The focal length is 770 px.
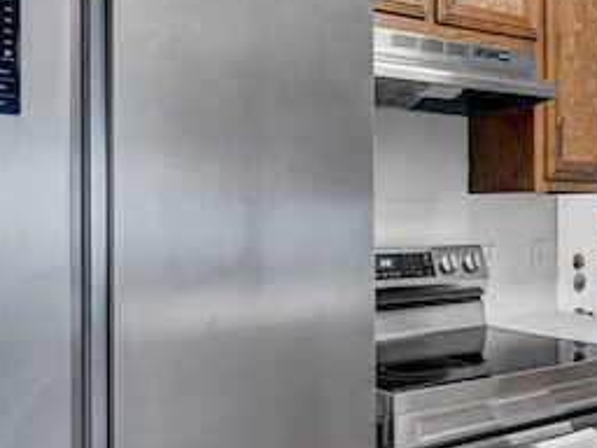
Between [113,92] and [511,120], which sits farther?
[511,120]

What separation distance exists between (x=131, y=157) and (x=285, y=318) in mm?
373

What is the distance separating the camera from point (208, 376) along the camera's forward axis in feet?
4.16

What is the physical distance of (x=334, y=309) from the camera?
4.55ft

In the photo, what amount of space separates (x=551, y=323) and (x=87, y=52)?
1.89m

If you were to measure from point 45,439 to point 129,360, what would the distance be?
0.15m

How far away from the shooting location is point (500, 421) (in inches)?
69.3

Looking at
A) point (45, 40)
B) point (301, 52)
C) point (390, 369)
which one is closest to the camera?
point (45, 40)

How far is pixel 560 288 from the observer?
2.84m

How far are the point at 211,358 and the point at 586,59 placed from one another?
5.72 ft

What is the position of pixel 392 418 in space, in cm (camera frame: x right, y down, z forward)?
(20, 41, 162)

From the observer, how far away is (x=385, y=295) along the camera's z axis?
2308 millimetres

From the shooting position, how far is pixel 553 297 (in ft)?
9.24

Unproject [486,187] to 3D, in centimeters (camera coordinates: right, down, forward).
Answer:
(64, -12, 252)

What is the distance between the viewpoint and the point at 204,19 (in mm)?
1263

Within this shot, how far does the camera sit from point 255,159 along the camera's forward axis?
1.31m

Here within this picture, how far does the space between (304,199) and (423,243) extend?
3.95 ft

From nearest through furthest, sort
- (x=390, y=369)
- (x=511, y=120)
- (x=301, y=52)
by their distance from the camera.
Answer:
1. (x=301, y=52)
2. (x=390, y=369)
3. (x=511, y=120)

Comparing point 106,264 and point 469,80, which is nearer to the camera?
point 106,264

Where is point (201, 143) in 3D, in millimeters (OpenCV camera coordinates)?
(-149, -130, 1262)

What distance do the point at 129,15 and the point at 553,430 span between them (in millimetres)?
1368

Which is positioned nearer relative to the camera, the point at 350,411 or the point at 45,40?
the point at 45,40

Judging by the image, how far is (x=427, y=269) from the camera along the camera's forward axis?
2409 millimetres
